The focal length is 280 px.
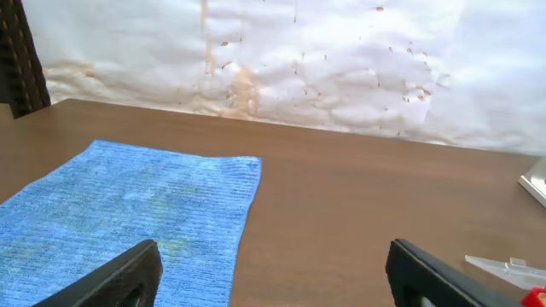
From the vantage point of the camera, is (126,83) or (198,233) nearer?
(198,233)

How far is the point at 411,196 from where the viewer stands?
427 mm

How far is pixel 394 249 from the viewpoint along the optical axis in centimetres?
8.7

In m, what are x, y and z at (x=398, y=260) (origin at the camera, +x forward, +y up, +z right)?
(0.084, -0.032, 0.040)

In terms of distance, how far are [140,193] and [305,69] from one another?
39.2cm

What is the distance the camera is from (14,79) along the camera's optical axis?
0.610m

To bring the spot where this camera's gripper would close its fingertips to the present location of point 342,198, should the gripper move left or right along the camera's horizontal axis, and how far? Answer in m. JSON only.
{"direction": "right", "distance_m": 0.110}

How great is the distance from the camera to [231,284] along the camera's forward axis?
0.272m

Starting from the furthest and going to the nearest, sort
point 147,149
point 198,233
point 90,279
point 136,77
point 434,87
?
point 136,77 → point 434,87 → point 147,149 → point 198,233 → point 90,279

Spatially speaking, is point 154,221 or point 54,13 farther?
point 54,13

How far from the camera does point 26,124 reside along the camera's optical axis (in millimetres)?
515

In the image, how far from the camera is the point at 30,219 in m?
0.318

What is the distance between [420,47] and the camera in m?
0.528

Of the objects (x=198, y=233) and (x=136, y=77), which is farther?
(x=136, y=77)

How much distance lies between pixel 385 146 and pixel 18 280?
0.582 meters

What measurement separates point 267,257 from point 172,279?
0.100m

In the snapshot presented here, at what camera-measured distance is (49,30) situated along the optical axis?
0.596m

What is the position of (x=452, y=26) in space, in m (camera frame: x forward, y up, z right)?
(0.507, 0.237, 0.343)

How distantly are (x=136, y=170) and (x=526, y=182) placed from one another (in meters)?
0.657

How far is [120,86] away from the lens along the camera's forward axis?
635 millimetres

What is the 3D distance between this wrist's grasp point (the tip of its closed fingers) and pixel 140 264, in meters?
0.041

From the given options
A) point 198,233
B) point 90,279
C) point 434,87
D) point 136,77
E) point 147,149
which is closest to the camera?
point 90,279

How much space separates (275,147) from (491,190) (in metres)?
0.378

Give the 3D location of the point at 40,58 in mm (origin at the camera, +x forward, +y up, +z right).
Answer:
(627, 219, -519)

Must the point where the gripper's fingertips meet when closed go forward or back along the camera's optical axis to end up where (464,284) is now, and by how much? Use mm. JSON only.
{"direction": "back", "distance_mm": 34}

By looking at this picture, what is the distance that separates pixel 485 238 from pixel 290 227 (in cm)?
25.9

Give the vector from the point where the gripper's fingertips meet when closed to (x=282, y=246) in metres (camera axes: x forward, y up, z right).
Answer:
(0.223, -0.071, 0.017)
